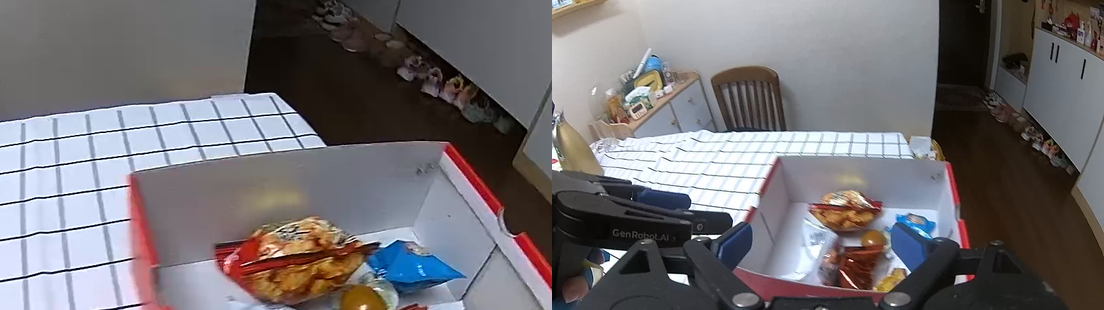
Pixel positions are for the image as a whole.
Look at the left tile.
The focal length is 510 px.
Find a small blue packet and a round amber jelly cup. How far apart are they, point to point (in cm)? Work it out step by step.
Small blue packet: pixel (419, 264), depth: about 39.8 cm
Round amber jelly cup: pixel (361, 304), depth: about 38.5 cm
Difference across the image: about 5.9 cm
Depth difference = 39.8 - 38.5 = 1.3 cm
Straight-line distance = sqrt(difference across the image^2 + depth difference^2) = sqrt(5.9^2 + 1.3^2) = 6.0 cm
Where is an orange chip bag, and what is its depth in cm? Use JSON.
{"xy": [297, 260], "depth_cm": 35.7}
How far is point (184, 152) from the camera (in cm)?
53.5
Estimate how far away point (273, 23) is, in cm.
258.6
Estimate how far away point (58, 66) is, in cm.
116.7
